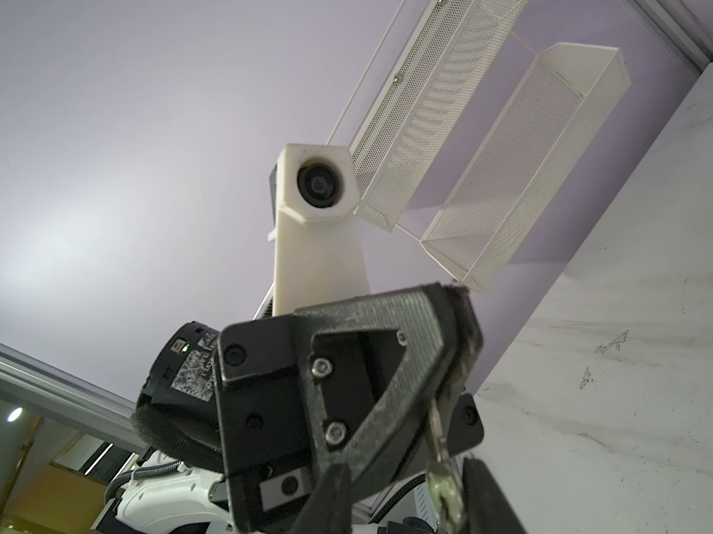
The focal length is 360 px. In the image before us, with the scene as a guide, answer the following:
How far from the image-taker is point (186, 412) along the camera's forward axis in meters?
0.196

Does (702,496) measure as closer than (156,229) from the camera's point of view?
Yes

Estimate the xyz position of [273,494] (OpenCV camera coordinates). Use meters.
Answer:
(-0.029, 0.077, 0.133)

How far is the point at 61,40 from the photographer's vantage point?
557 mm

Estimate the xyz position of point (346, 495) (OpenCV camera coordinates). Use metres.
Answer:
(-0.002, 0.052, 0.087)

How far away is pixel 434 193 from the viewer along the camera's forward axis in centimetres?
58.8

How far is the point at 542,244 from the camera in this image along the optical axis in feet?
1.989

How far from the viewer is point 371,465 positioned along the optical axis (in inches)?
4.01

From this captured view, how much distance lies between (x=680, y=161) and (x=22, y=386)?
1089mm

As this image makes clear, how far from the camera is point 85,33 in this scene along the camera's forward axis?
1.818ft

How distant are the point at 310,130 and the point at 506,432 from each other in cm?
52.5

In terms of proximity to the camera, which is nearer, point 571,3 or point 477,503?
point 477,503

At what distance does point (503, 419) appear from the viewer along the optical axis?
53.1cm

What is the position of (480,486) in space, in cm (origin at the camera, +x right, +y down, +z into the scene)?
(2.8, 4.6, 7.7)

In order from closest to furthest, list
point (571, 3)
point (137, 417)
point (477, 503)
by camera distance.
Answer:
point (477, 503), point (137, 417), point (571, 3)

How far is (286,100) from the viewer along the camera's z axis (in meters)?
0.562

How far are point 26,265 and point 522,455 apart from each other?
2.646 ft

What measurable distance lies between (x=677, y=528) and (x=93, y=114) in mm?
835

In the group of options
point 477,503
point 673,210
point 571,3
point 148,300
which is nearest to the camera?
point 477,503

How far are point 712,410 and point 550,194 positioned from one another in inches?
11.15

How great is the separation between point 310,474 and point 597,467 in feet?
1.249

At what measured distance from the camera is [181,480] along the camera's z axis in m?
0.358

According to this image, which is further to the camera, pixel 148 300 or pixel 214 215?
pixel 148 300
